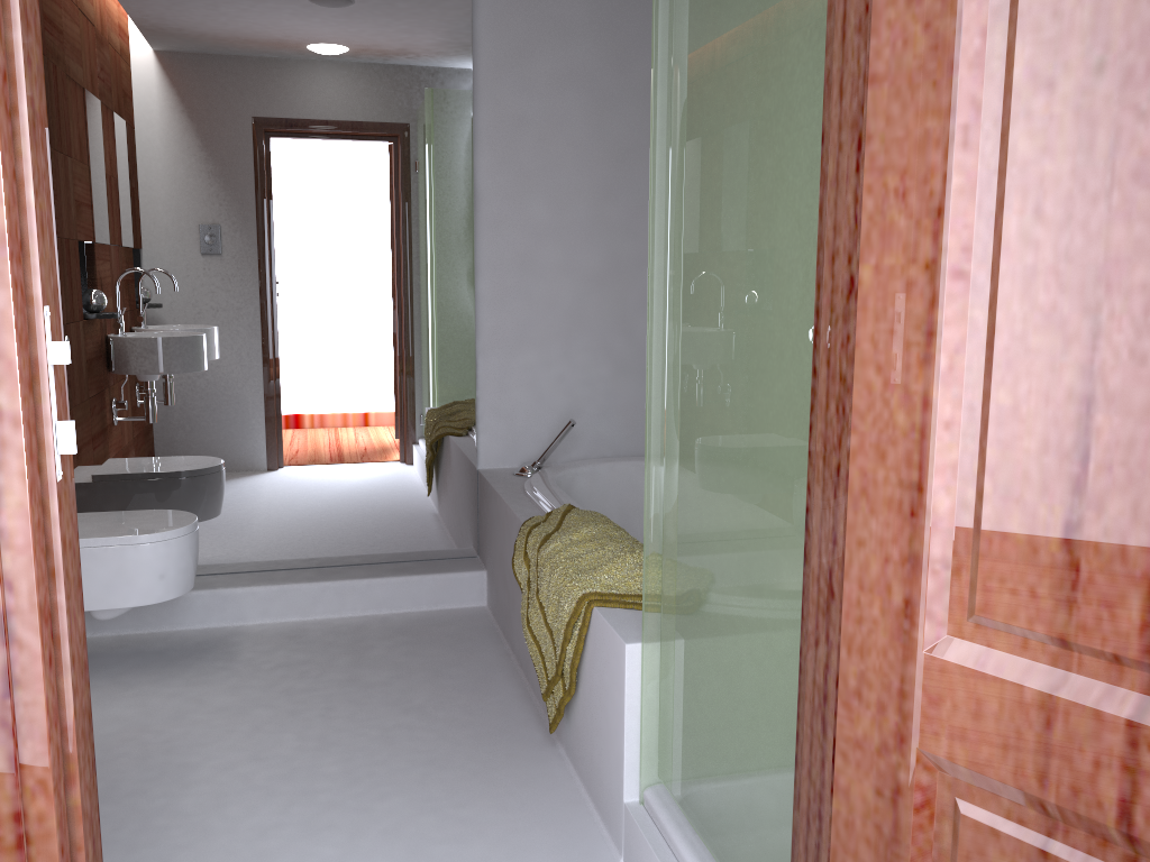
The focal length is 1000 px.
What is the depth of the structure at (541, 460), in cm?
348.0
